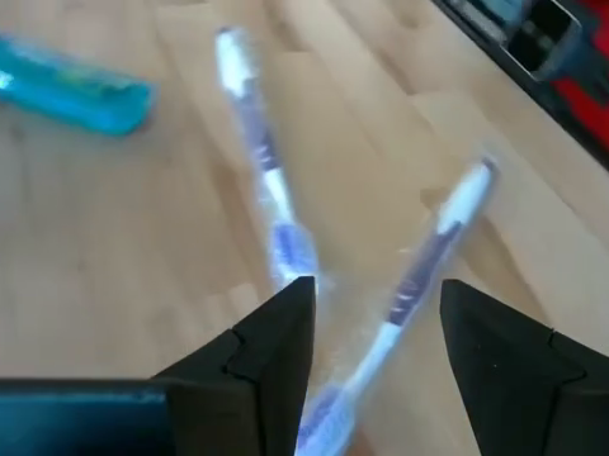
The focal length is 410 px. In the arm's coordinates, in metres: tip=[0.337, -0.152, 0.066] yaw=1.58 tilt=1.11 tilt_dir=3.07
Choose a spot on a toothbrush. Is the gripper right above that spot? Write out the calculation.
Toothbrush: pixel (329, 418)
Where the gripper would land: (344, 382)
Error right in the image ≈ -0.006 m
Error up in the image ≈ -0.014 m
Image right, in the arm's axes = (cos(yaw), sin(yaw)) = (cos(1.58), sin(1.58)) = (-0.009, 1.000)
Image up, in the arm's axes = (-sin(yaw), cos(yaw)) = (-1.000, -0.009)
Move = error right * image right + error up * image up = -0.006 * (-0.009, 1.000) + (-0.014) * (-1.000, -0.009) = (0.014, -0.006) m
New position = tip + move = (0.337, -0.152) + (0.014, -0.006) = (0.351, -0.158) m
Length of the move = sqrt(0.014^2 + (-0.006)^2) = 0.015 m
Lined up (within 0.02 m)? 0.015 < 0.02, so yes
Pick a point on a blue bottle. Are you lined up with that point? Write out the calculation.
Blue bottle: pixel (86, 95)
Where the gripper would land: (344, 382)
Error right in the image ≈ -0.126 m
Error up in the image ≈ 0.112 m
Image right, in the arm's axes = (cos(yaw), sin(yaw)) = (cos(1.58), sin(1.58)) = (-0.009, 1.000)
Image up, in the arm's axes = (-sin(yaw), cos(yaw)) = (-1.000, -0.009)
Move = error right * image right + error up * image up = -0.126 * (-0.009, 1.000) + 0.112 * (-1.000, -0.009) = (-0.111, -0.127) m
New position = tip + move = (0.337, -0.152) + (-0.111, -0.127) = (0.226, -0.279) m
Length of the move = sqrt((-0.111)^2 + (-0.127)^2) = 0.169 m
Lined up (within 0.02 m)? 0.169 >= 0.02, so no
